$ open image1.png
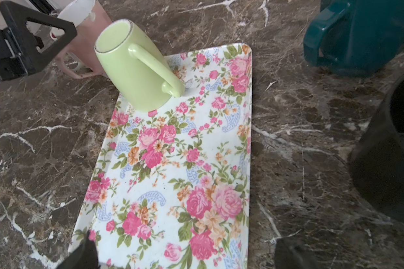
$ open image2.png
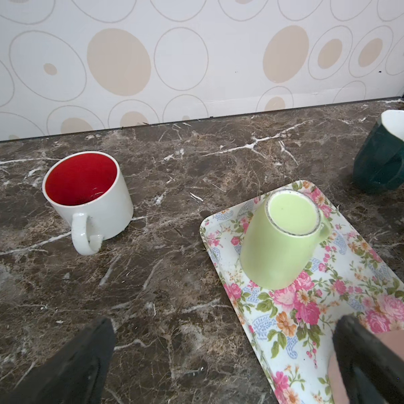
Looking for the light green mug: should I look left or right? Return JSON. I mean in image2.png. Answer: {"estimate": "right"}
